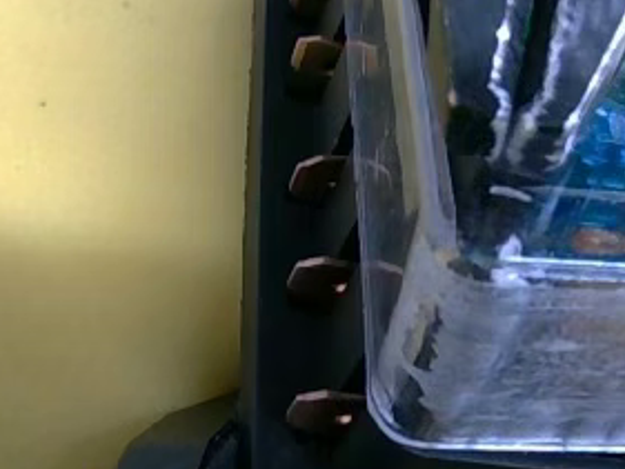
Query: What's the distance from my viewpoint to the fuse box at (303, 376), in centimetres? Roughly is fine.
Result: 8 centimetres
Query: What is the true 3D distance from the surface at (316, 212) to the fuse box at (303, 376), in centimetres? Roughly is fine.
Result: 2 centimetres
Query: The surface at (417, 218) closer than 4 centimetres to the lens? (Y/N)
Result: N
